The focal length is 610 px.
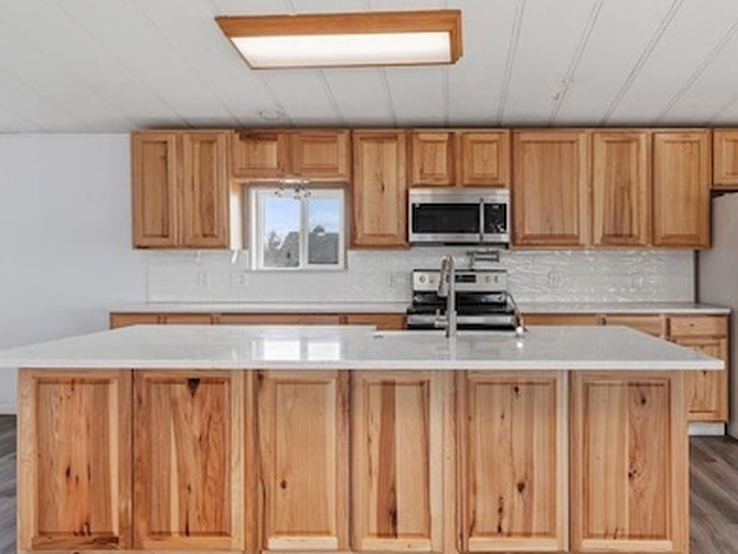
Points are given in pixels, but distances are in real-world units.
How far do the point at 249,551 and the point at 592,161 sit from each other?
11.9 ft

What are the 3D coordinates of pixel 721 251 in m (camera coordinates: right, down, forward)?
(2.67, -0.19, 4.29)

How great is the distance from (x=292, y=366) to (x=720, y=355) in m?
3.51

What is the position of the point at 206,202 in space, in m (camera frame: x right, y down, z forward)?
(-1.22, -0.56, 4.91)

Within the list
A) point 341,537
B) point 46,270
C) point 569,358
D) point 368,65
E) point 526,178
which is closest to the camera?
point 569,358

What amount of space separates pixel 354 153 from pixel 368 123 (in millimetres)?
253

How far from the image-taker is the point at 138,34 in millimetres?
3598

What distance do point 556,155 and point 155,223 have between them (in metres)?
3.13

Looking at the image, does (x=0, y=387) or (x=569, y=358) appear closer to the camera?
(x=569, y=358)

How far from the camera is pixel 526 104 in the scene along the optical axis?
4.25m

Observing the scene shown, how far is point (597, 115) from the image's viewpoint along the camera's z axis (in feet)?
14.4

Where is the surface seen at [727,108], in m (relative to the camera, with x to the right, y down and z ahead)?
(2.59, -1.22, 4.11)

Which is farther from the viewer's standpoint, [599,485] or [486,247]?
[486,247]

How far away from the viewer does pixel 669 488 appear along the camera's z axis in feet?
6.97

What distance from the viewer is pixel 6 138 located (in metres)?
5.51

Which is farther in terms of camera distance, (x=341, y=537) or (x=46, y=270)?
(x=46, y=270)

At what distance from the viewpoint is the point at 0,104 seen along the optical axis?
4820 mm

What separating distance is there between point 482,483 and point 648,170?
3268mm

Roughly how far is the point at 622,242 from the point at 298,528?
332cm

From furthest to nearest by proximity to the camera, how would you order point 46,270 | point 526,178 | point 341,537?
point 46,270 → point 526,178 → point 341,537

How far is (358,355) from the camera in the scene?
85.4 inches

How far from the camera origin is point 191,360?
6.92 ft

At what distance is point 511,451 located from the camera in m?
2.24
